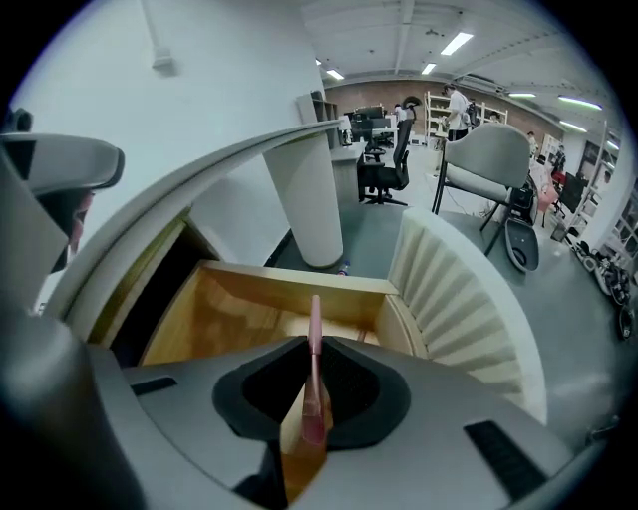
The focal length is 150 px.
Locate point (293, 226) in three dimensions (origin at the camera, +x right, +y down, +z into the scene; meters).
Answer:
(-0.114, -0.192, 0.779)

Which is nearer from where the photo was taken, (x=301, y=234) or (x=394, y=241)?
(x=301, y=234)

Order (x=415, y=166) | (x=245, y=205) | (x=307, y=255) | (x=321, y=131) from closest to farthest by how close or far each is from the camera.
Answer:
1. (x=321, y=131)
2. (x=245, y=205)
3. (x=307, y=255)
4. (x=415, y=166)

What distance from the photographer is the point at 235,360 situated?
6.4 cm

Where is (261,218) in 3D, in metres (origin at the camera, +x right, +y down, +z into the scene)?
(-0.331, -0.275, 0.886)

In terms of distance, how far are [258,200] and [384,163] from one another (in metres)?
1.124

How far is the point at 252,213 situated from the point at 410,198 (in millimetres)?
1972

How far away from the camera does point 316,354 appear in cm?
10.2

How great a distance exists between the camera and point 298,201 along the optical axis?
631mm

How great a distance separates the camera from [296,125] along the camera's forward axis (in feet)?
3.342

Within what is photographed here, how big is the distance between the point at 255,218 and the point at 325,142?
0.561 meters

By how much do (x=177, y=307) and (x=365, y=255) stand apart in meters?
0.985

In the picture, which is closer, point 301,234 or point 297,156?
point 297,156

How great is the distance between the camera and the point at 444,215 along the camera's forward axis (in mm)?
1082

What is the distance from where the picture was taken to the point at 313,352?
0.102 meters

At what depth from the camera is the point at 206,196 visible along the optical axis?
53.6cm

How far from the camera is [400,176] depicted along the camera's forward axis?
1232 mm

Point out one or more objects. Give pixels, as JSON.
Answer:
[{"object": "open wooden drawer", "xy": [225, 314]}]
